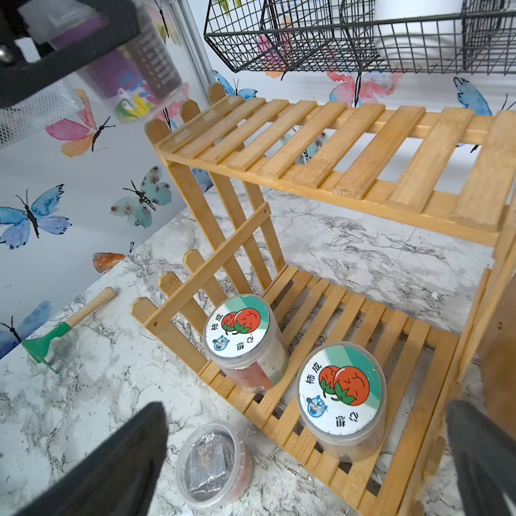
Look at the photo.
My fingers reach the plain wooden stand at pixel (474, 216) once I move 0.08m to the right, 0.04m up and 0.07m forward.
